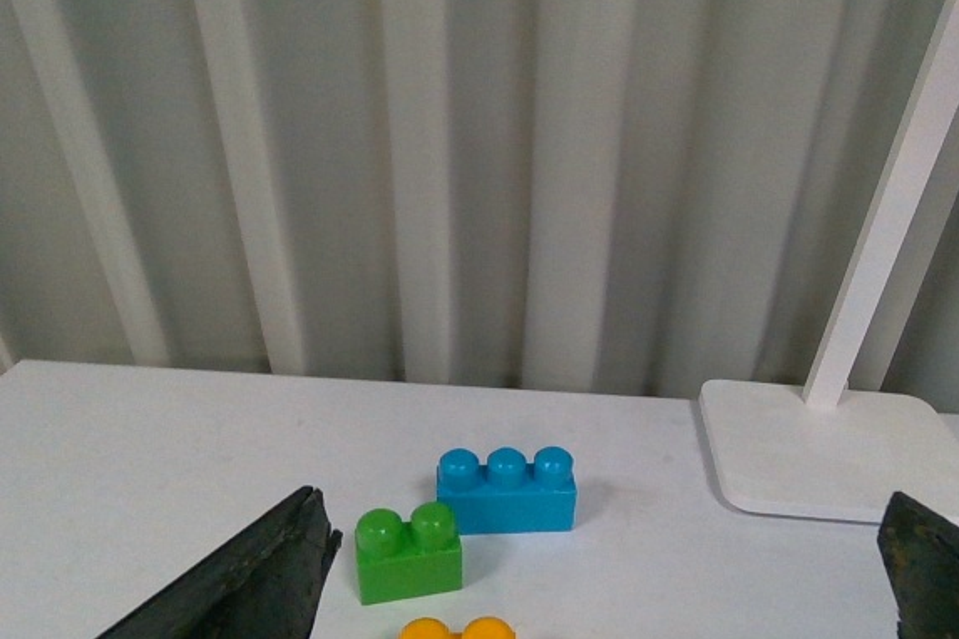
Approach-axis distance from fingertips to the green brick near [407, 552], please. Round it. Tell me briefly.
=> About 9 inches, forward only.
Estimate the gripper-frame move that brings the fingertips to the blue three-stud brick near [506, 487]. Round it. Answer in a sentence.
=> Measured from the fingertips in the end effector's frame, the blue three-stud brick near [506, 487] lies 1 inch to the left, 9 inches down and 11 inches forward.
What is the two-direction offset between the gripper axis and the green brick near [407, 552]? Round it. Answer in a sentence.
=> 3 inches to the left and 9 inches down should do it.
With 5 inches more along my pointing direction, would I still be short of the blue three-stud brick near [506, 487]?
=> yep
